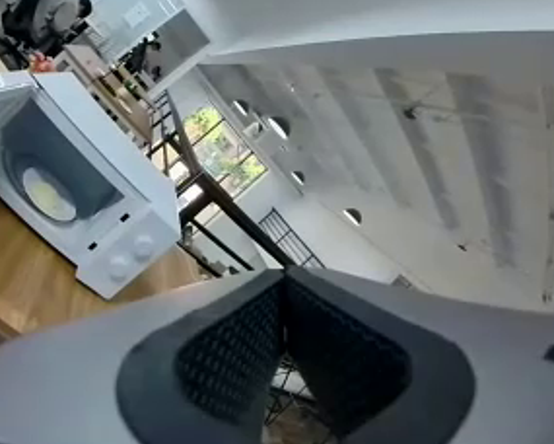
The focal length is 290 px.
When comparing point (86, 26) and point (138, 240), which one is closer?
point (138, 240)

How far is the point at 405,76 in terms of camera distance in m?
3.327

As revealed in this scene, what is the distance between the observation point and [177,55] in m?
4.812

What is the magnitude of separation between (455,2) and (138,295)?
174.5 cm

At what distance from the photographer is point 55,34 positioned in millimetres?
1865

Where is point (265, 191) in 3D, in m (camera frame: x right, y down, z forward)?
(-0.260, -0.657, 6.610)

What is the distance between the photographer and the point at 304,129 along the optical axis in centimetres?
657.3

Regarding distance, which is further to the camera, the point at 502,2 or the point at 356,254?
the point at 356,254

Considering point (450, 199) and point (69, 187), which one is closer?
point (69, 187)

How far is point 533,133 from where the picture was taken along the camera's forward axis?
2.325 metres

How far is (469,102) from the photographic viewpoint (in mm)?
2733

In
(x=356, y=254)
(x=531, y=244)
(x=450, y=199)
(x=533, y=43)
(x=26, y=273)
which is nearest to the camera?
(x=26, y=273)

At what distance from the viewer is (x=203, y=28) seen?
4460 millimetres

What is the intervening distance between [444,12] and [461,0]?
5.66 inches

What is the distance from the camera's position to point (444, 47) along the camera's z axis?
3.112 feet

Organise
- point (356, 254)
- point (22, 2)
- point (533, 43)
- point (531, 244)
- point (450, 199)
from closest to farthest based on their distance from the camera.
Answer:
1. point (533, 43)
2. point (22, 2)
3. point (531, 244)
4. point (450, 199)
5. point (356, 254)

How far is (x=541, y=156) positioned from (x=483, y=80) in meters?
1.047

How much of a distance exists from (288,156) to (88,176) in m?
6.295

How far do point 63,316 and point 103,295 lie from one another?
12.0cm

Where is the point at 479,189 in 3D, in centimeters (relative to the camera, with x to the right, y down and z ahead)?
(292.2, -29.6, 383.2)

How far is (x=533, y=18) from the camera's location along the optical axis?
2.038ft

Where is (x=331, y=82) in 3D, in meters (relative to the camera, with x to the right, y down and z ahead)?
(0.988, -2.400, 4.708)

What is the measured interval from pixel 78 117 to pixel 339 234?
6.486m
